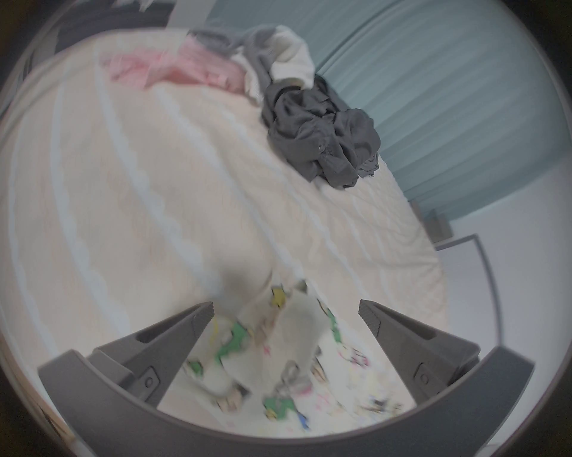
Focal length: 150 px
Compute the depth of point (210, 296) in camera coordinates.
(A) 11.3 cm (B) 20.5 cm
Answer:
A
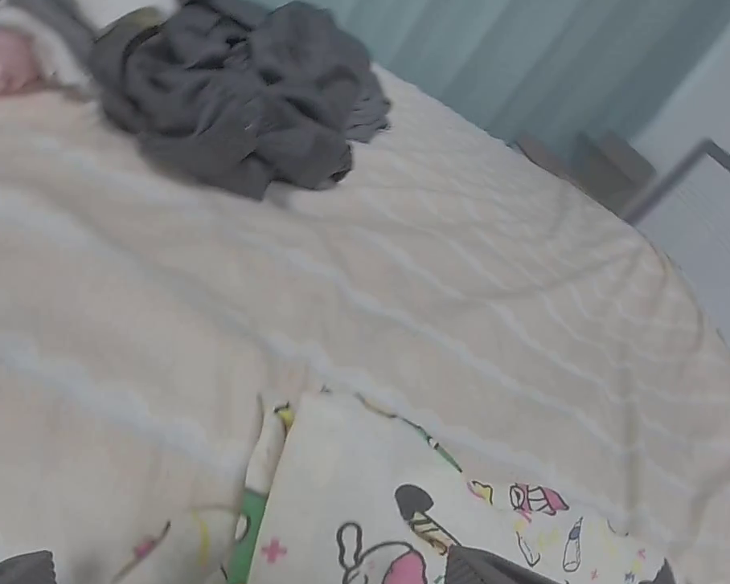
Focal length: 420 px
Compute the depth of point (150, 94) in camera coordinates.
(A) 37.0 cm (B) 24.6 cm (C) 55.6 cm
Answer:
B
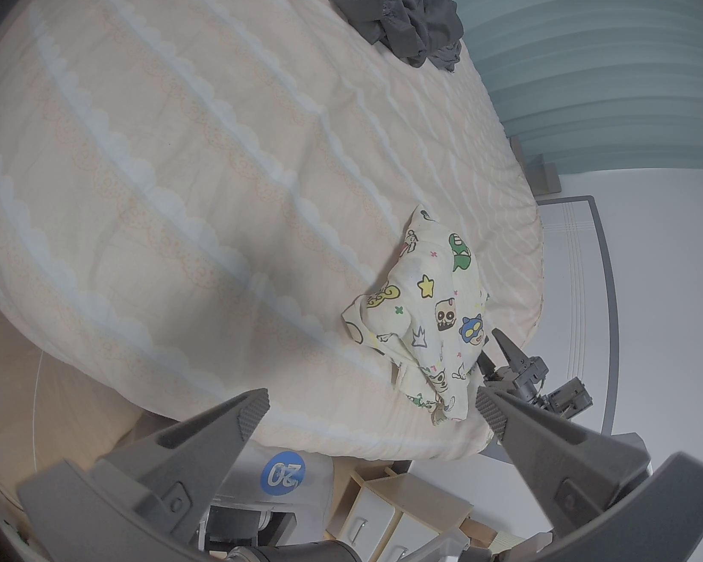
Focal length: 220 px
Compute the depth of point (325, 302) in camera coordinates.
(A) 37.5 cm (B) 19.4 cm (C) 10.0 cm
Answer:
B
